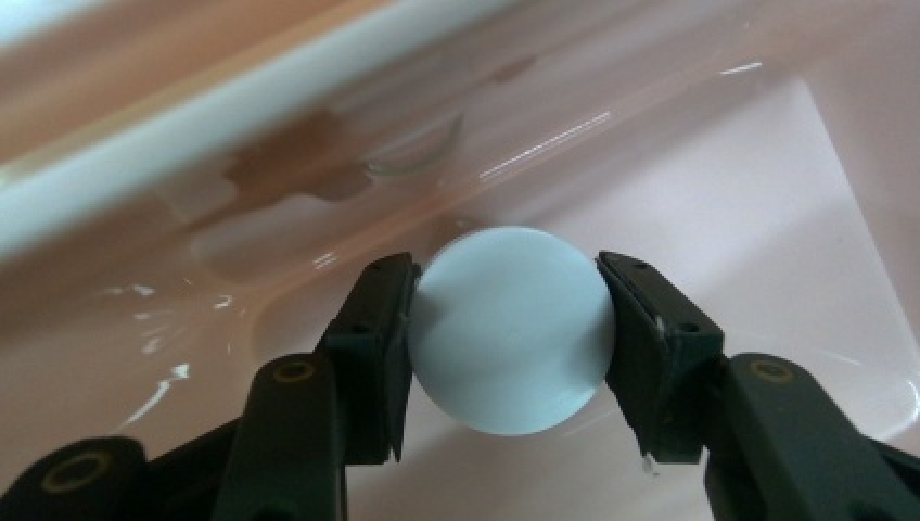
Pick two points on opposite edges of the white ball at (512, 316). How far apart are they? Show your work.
Actual size: about 3.9 cm
Opposite edges: (512, 229), (512, 433)
Apparent size = 433 - 229 = 204 px
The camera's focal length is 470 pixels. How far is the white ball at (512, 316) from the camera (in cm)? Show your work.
Depth = focal length * actual size / apparent size = 470 * 3.9 / 204 = 9.0 cm
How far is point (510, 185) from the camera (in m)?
0.151
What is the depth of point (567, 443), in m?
0.160
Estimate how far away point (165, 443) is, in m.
0.148
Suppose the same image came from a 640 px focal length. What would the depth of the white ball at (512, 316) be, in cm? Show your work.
Depth = focal length * actual size / apparent size = 640 * 3.9 / 204 = 12.2 cm
